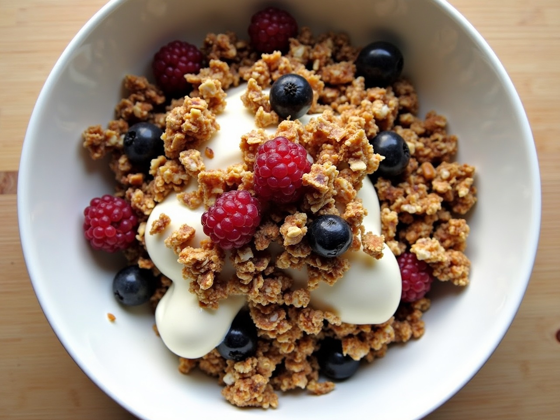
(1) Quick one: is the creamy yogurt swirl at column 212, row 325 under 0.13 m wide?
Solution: yes
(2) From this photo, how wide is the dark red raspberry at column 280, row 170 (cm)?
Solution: 1.9 cm
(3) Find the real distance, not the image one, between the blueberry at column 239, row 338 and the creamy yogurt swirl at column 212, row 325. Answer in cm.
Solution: 1.0 cm
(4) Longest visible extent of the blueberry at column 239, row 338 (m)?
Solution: 0.017 m
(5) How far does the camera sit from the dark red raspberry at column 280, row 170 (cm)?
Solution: 21.2 cm
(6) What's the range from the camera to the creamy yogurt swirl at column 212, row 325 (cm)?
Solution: 23.6 cm
